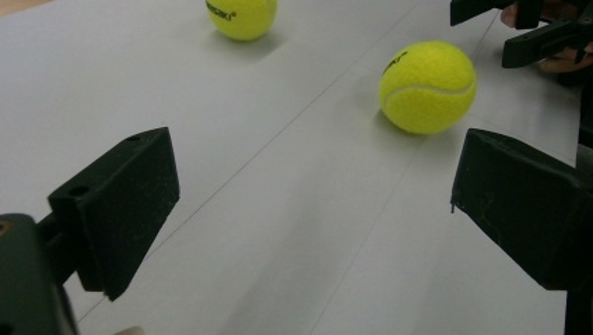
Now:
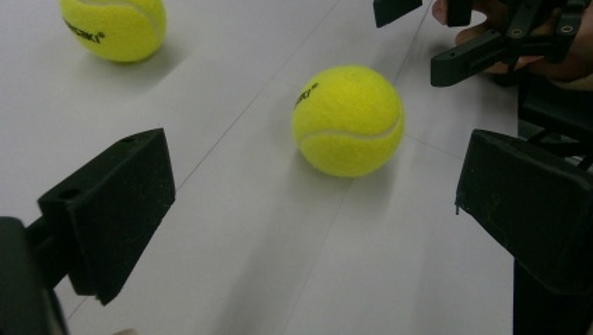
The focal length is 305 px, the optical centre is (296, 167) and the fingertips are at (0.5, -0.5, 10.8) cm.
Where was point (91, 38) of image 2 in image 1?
[225, 16]
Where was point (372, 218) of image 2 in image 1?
[441, 169]
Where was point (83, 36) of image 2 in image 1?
[219, 15]
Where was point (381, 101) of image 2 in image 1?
[460, 65]
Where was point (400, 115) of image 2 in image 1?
[474, 80]
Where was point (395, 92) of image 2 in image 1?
[470, 63]
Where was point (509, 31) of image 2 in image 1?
[580, 19]
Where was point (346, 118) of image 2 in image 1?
[431, 75]
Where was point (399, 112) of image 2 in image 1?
[473, 77]
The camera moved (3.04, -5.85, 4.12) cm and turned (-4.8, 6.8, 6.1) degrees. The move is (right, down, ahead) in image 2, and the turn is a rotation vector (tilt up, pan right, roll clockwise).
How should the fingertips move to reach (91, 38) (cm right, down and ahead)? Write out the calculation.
In image 1: (225, 16)
Lens distortion: small
With the camera's turn undone = (225, 16) rotated by (4.8, -6.8, -6.1) degrees = (162, -13)
Disparity in x = 162 - 91 = 71 px
Pixels from centre = 162 - 296 = -134 px
Depth = (focal length × move right - pixels from centre × move ahead) / disparity = (305 × 3.04 - (-134) × 4.12) / 71 = (927.2 - (-552.08)) / 71 = 1479.28 / 71 = 20.8 cm
Right of the camera ≈ -14.1 cm
Down from the camera ≈ -9.0 cm
Offset = (right, down, depth) - fingertips = (-14.1, -9.0, 20.8) - (0.5, -0.5, 10.8) = (-14.6, -8.5, 10.0) cm
Would closing now pinch that exact spot? no
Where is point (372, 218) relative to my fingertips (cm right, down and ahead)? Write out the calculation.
In image 1: (441, 169)
Lens distortion: small
With the camera's turn undone = (441, 169) rotated by (4.8, -6.8, -6.1) degrees = (398, 131)
Disparity in y = 131 - 218 = -87 px
Pixels from centre = 131 - 167 = -36 px
Depth = (focal length × move down - pixels from centre × move ahead) / disparity = (305 × (-5.85) - (-36) × 4.12) / (-87) = (-1784.25 - (-148.32)) / (-87) = -1635.93 / (-87) = 18.8 cm
Right of the camera = (x - centre x) × depth / focal length = (372 - 296) × 18.8 / 305 = 4.7 cm
Down from the camera = (y - centre y) × depth / focal length = (218 - 167) × 18.8 / 305 = 3.1 cm
Offset = (right, down, depth) - fingertips = (4.7, 3.1, 18.8) - (0.5, -0.5, 10.8) = (4.2, 3.6, 8.0) cm
Would closing now pinch that exact spot? no
